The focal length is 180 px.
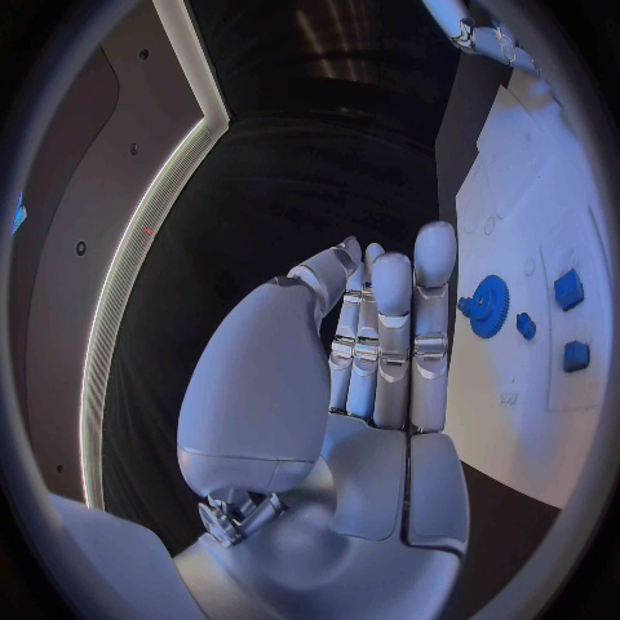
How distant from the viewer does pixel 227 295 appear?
0.777 m

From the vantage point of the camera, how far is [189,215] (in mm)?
1066

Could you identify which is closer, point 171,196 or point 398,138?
point 398,138

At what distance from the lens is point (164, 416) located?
2.206 ft

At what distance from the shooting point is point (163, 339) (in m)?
0.805

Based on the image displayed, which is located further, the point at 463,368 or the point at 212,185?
the point at 212,185

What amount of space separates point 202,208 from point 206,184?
0.262 meters

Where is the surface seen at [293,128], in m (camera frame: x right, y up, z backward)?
(-0.143, 1.078, -1.039)

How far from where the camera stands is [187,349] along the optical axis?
2.464 ft

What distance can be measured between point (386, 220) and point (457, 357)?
0.643m

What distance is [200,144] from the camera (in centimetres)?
131.3

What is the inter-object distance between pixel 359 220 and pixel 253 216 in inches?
21.67

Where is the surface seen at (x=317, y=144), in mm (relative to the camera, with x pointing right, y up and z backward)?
(24, 845, -933)

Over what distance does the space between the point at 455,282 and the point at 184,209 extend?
166.7cm

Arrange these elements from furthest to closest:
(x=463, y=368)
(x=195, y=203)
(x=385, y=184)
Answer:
(x=195, y=203)
(x=385, y=184)
(x=463, y=368)

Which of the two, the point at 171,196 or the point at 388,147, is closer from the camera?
the point at 388,147

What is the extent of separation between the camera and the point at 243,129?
1249 mm

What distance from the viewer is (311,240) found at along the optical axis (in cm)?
75.0

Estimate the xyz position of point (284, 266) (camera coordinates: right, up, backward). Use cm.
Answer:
(-12.1, 15.2, -74.4)

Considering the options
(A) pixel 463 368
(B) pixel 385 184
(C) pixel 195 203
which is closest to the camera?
(A) pixel 463 368

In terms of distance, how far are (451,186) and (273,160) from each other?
1.045 m

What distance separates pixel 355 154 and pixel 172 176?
63.61 inches

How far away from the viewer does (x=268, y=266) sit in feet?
2.510
